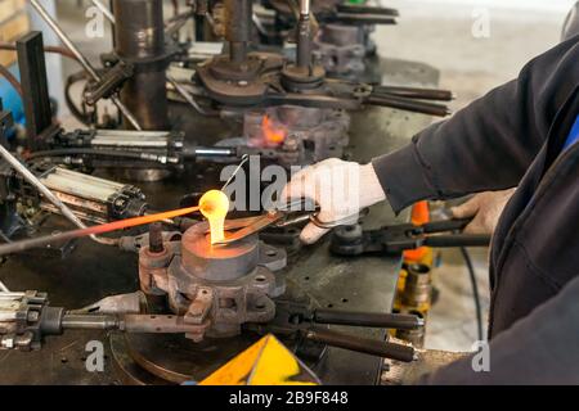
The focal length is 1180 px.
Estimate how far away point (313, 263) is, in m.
1.834
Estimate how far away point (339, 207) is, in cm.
174.3
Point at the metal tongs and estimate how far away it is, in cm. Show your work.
Location: (279, 220)
Endpoints: (225, 229), (354, 217)
Apparent size = √((354 − 225)² + (229 − 217)²) = 130 px
Actual size ≈ 18.7 cm
Distance from the camera = focal length × actual size ÷ apparent size = 1180 × 18.7 ÷ 130 = 169.7 cm
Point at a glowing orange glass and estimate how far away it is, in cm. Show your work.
Location: (215, 212)
Endpoints: (212, 190), (218, 242)
Apparent size = √((218 − 212)² + (242 − 190)²) = 52 px
Actual size ≈ 6.8 cm
Distance from the camera = focal length × actual size ÷ apparent size = 1180 × 6.8 ÷ 52 = 154.3 cm
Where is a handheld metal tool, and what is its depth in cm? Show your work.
Location: (340, 339)
Endpoints: (247, 324), (422, 325)
Apparent size = √((422 − 247)² + (325 − 324)²) = 175 px
Actual size ≈ 23.2 cm
Distance from the camera = focal length × actual size ÷ apparent size = 1180 × 23.2 ÷ 175 = 156.4 cm
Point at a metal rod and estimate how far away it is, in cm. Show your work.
Location: (368, 319)
Endpoints: (314, 315), (423, 323)
Apparent size = √((423 − 314)² + (323 − 315)²) = 109 px
Actual size ≈ 14.6 cm
Distance from the camera = focal length × actual size ÷ apparent size = 1180 × 14.6 ÷ 109 = 158.1 cm
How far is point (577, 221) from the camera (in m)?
1.397
